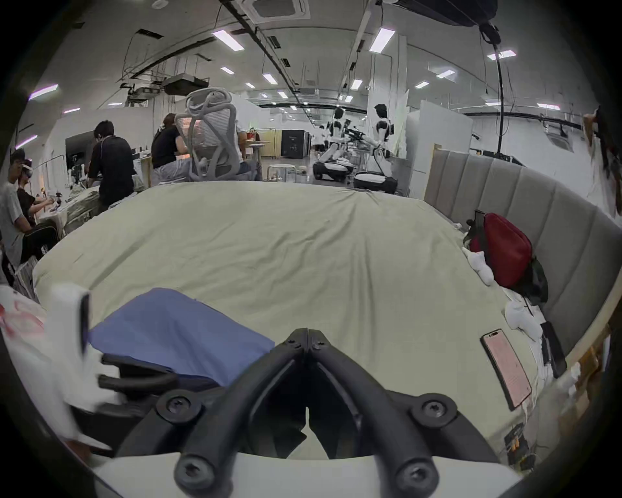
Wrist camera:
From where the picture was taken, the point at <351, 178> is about 358.4 cm away.
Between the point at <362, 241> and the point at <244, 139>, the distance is 144.5 cm.
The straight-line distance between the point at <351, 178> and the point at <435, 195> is 298.0 cm.
